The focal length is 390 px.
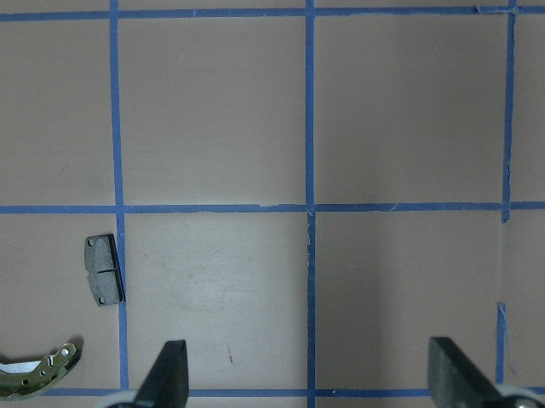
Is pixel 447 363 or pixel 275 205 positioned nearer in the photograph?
pixel 447 363

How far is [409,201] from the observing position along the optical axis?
19.35 inches

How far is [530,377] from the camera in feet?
1.652

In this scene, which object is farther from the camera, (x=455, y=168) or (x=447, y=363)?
(x=455, y=168)

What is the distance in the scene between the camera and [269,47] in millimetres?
482

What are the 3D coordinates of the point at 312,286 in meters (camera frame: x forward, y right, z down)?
(0.499, 0.047, 0.102)

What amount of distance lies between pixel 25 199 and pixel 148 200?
155 mm

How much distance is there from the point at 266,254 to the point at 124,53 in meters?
0.303

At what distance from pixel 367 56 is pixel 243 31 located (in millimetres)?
154

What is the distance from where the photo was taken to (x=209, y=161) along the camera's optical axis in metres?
0.491

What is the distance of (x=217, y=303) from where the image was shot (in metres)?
0.502

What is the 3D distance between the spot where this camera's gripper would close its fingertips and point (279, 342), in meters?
0.363

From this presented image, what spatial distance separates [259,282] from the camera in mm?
499

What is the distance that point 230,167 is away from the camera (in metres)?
0.491

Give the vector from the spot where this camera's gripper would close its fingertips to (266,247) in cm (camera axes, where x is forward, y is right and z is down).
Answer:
(33.6, -2.2, -0.4)

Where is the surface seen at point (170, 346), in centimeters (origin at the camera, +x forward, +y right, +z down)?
(13.9, -3.6, 5.0)

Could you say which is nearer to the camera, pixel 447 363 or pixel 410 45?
pixel 447 363

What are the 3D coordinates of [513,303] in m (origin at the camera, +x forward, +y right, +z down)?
(0.498, 0.302, 0.125)

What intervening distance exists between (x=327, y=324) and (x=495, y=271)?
0.725ft

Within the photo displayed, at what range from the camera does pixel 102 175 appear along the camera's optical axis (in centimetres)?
49.4

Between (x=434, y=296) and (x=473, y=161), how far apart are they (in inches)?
6.92

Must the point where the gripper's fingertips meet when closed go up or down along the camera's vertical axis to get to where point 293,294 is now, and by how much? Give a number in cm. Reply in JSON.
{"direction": "down", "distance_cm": 5.5}

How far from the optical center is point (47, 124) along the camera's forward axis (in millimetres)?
490

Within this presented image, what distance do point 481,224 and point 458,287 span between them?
0.276 ft

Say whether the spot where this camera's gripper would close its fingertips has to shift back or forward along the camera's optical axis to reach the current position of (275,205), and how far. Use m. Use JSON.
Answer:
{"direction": "forward", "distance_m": 0.333}
